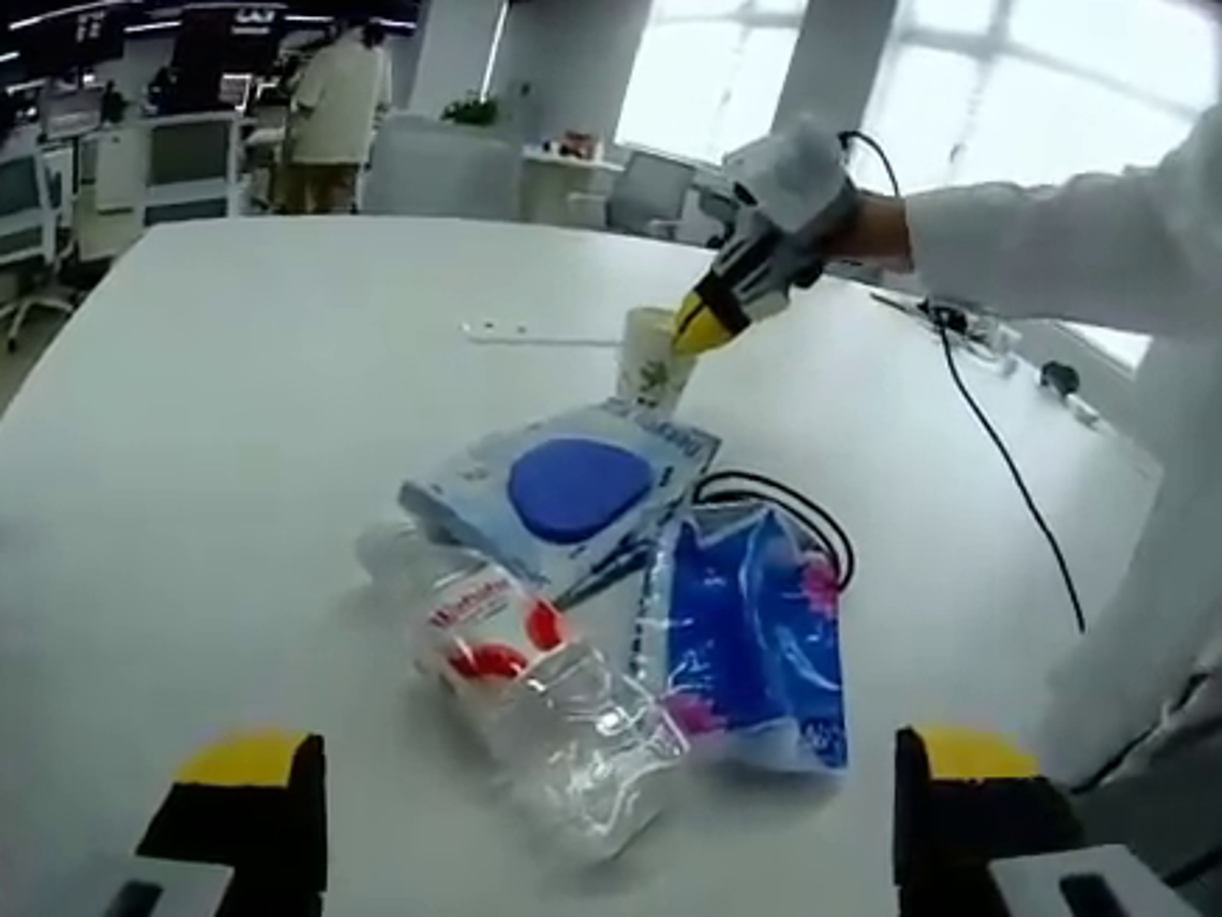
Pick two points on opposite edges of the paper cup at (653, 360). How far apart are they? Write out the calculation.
Physical size ≈ 6.0 cm
Edge pixels: (620, 356), (695, 365)
Size in pixels = √((695 - 620)² + (365 - 356)²) = 76 px
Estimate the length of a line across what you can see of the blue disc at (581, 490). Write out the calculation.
Physical size ≈ 9.0 cm
Edge pixels: (507, 490), (647, 490)
Size in pixels = 647 - 507 = 140 px
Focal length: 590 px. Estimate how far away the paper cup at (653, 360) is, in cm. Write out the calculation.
Distance from the camera = focal length × physical size / size in pixels = 590 × 6.0 / 76 = 46.6 cm
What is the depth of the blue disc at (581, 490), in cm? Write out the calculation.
Distance from the camera = focal length × physical size / size in pixels = 590 × 9.0 / 140 = 37.9 cm
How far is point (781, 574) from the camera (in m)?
0.302
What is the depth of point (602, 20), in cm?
415.9
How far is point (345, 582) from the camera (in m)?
0.273
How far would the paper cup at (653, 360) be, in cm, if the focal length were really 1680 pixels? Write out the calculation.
Distance from the camera = focal length × physical size / size in pixels = 1680 × 6.0 / 76 = 132.6 cm
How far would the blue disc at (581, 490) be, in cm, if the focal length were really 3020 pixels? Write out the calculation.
Distance from the camera = focal length × physical size / size in pixels = 3020 × 9.0 / 140 = 194.1 cm
